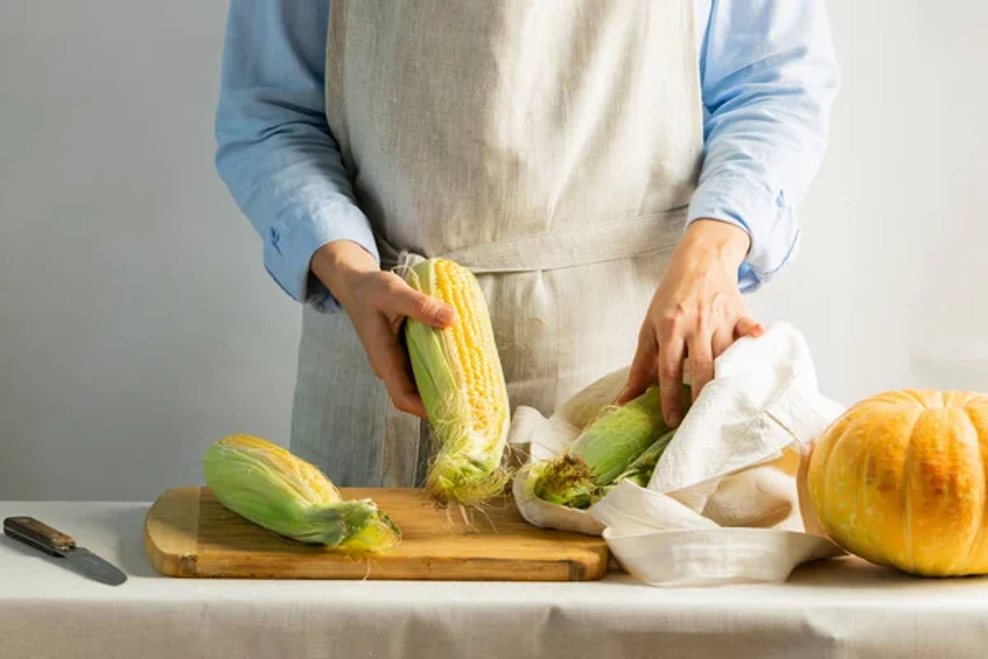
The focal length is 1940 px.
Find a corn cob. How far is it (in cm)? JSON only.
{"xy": [458, 387], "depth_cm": 164.3}
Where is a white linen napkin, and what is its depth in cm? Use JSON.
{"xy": [707, 472], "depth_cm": 154.5}
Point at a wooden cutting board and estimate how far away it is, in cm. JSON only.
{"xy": [415, 557], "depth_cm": 145.5}
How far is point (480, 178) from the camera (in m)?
1.84
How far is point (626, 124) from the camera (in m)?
1.87
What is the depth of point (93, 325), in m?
2.44
